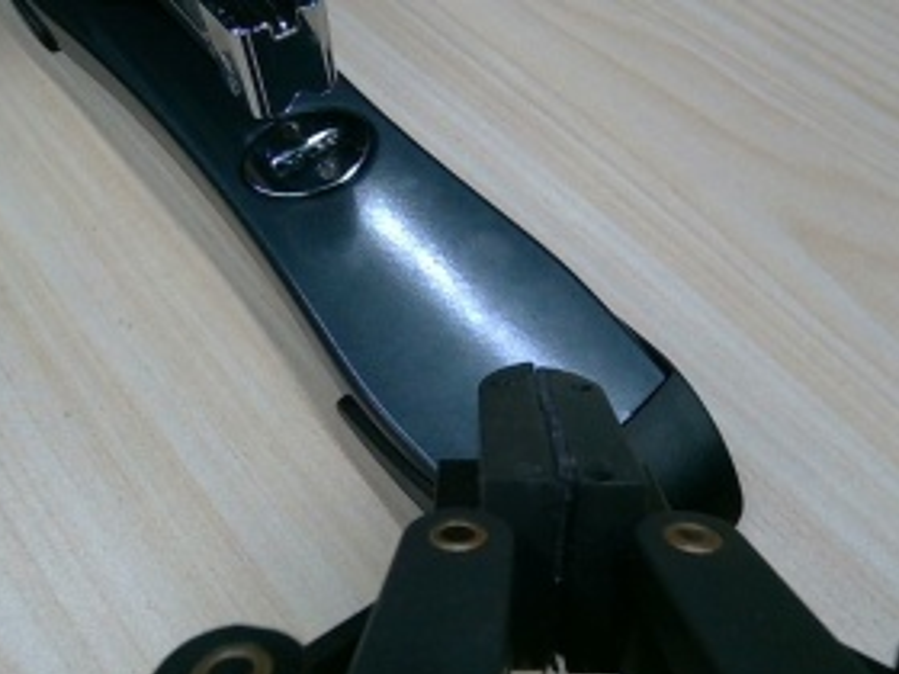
**Question:** width of the round metal anvil?
**Answer:** 25 mm

